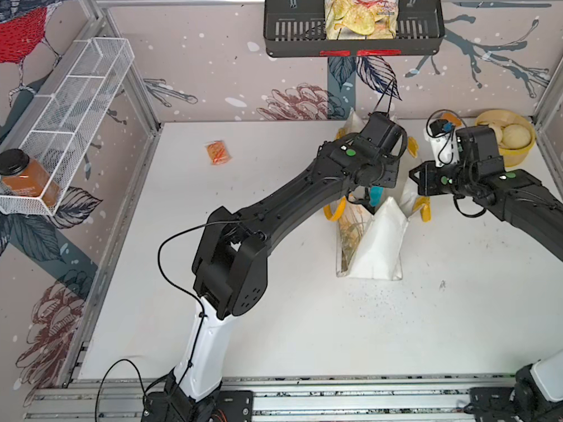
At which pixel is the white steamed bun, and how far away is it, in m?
(513, 135), 1.113 m
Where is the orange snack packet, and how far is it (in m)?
(219, 154), 1.132 m
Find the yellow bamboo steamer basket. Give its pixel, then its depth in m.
(516, 134), 1.114 m
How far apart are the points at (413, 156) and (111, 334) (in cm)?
73.7
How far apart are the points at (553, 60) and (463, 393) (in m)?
0.90
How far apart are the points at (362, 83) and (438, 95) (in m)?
0.23
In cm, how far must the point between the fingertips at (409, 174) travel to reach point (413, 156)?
4.2
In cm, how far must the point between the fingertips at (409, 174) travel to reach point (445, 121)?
14.9
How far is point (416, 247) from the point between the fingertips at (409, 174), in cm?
19.9
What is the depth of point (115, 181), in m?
1.14
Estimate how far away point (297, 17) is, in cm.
95.8
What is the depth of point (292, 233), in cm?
58.6
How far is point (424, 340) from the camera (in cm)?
83.7
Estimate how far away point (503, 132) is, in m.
1.13
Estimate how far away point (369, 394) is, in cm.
77.6
